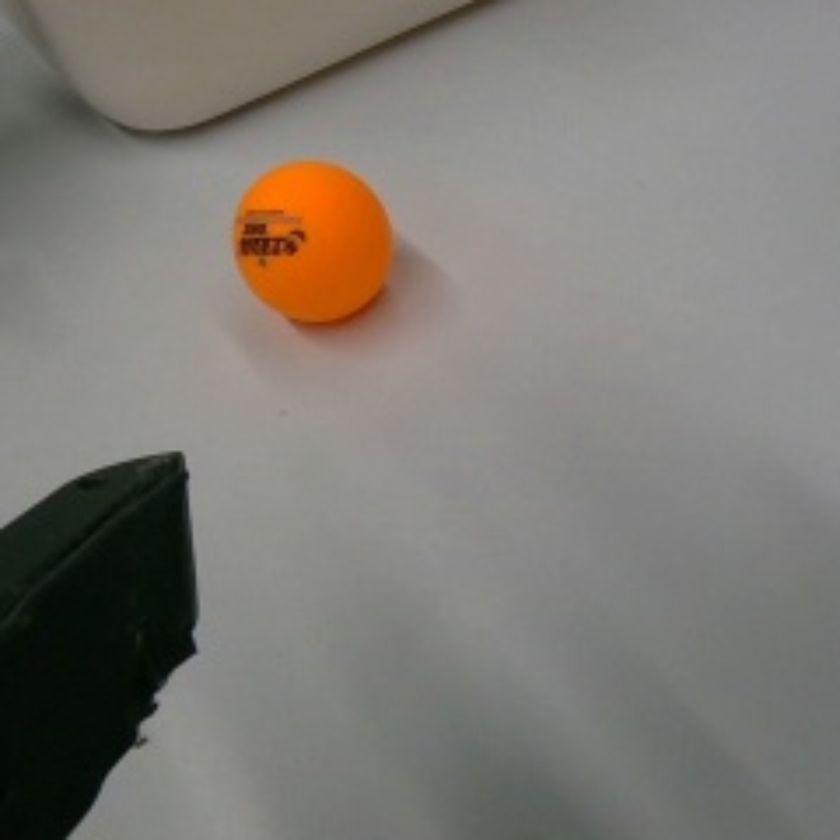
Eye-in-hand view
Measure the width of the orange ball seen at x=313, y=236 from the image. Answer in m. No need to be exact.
0.04 m
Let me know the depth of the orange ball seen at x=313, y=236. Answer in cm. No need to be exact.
18 cm
